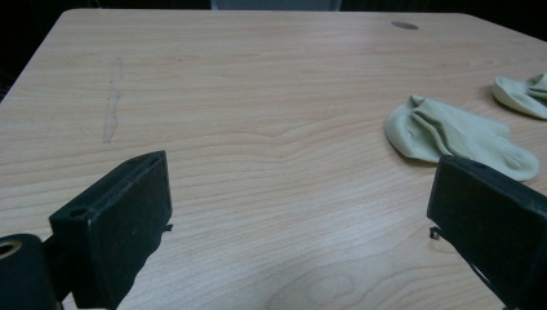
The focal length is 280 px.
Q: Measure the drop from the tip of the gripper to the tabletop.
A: 54 mm
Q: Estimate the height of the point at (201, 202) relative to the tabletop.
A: 0 mm
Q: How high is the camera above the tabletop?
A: 131 mm
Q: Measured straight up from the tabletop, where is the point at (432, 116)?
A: 23 mm
